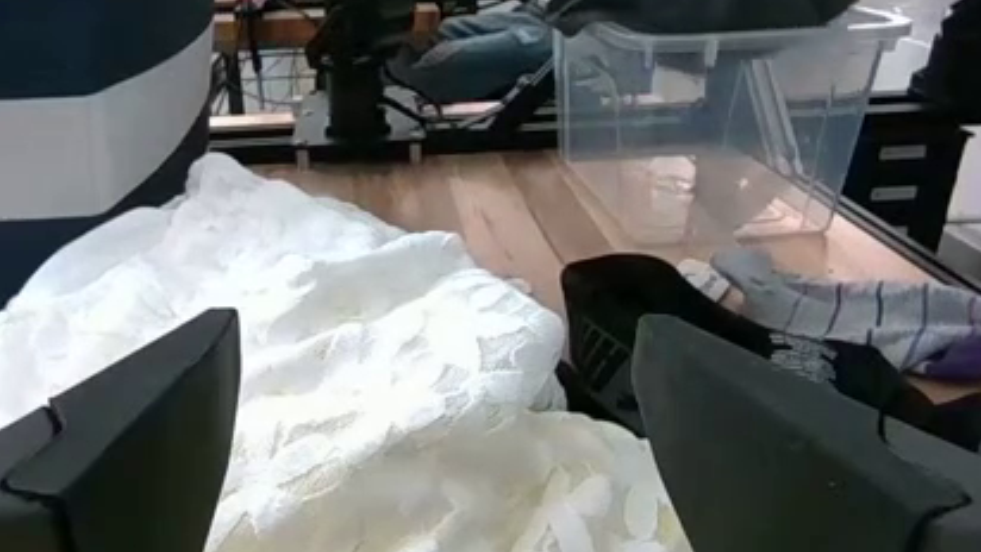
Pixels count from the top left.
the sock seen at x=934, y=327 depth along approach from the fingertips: 26.7cm.
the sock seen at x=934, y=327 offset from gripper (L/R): Right: 28.5cm.
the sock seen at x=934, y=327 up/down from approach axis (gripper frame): Down: 13.2cm.
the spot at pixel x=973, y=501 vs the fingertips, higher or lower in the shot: Lower.
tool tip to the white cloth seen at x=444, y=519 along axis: 8.4cm.
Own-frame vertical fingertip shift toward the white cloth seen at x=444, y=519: Down.
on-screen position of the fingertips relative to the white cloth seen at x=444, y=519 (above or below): Above.
